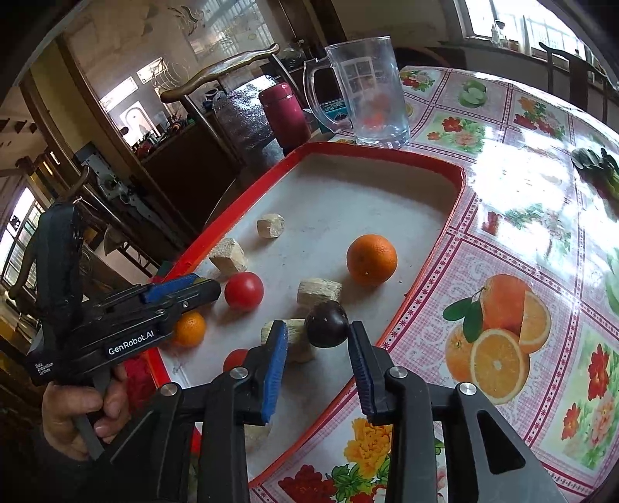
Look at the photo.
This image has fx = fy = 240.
Were the orange seen at <370, 257> swapped with the red fruit seen at <243, 292>, would the orange seen at <370, 257> move toward the right side of the frame?
no

To help a person at the camera spot the red fruit seen at <243, 292>, should I tell them it's left or right of the orange seen at <370, 257>?
left

